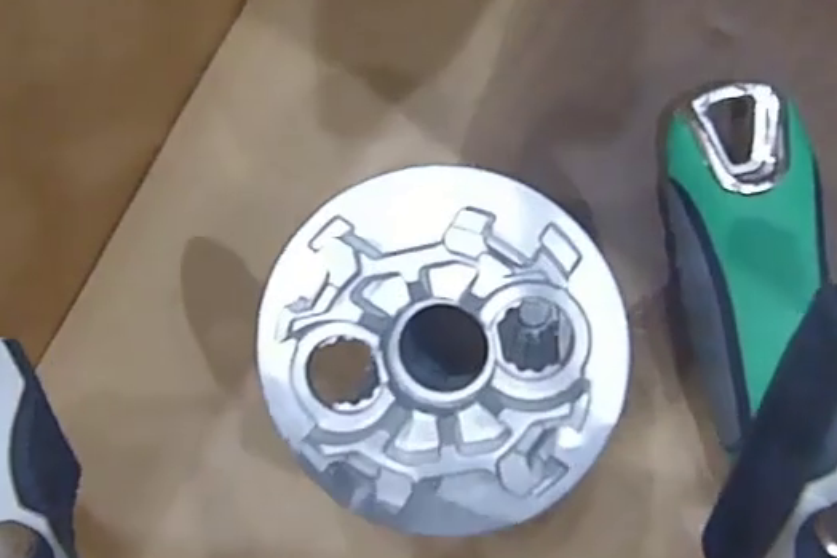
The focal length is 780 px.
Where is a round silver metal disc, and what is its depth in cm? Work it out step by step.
Position in the image: (446, 349)
Edges: (313, 217), (577, 482)
Size in the image = √((577 - 313)² + (482 - 217)²) = 374 px
Real size ≈ 5.9 cm
Distance from the camera = focal length · real size / size in the image = 780 · 5.9 / 374 = 12.3 cm
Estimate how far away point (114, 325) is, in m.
0.195
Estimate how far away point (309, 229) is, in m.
0.124
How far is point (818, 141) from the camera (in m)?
0.163
